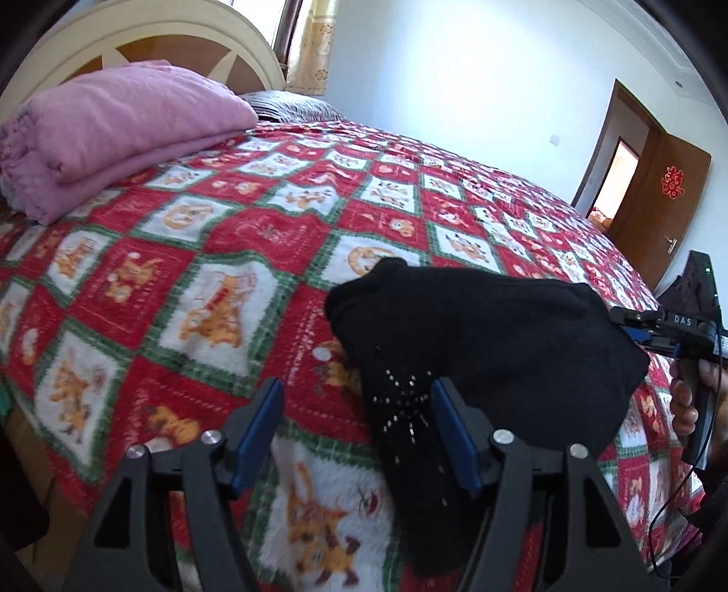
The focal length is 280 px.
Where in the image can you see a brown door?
(655, 201)

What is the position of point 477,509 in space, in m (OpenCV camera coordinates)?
(0.050, 0.081, 0.084)

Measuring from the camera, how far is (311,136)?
0.656m

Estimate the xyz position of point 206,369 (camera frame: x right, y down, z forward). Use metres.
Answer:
(-0.083, 0.033, 0.137)

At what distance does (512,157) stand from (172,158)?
2433 millimetres

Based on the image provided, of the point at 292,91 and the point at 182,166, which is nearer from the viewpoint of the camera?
the point at 182,166

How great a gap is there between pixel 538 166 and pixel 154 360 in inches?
106.47

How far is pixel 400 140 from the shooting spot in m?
0.974

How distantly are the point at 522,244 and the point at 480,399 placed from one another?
392mm

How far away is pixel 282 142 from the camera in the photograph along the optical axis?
0.507m

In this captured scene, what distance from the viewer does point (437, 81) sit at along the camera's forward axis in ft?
5.165

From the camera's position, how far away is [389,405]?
0.372 feet

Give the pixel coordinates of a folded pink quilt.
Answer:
[114,132]

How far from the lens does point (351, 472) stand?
0.397 feet

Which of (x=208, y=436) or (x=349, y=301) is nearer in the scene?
(x=208, y=436)

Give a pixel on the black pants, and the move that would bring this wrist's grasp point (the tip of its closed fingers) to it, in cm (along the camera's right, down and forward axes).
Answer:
[478, 328], offset (7.1, -2.4, 1.9)

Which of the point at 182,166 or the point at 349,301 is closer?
the point at 349,301

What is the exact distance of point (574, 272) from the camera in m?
0.391

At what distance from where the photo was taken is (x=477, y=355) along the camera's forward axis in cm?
14.0

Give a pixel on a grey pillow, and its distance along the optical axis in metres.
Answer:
(291, 105), 0.862 metres

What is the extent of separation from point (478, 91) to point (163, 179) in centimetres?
236.3
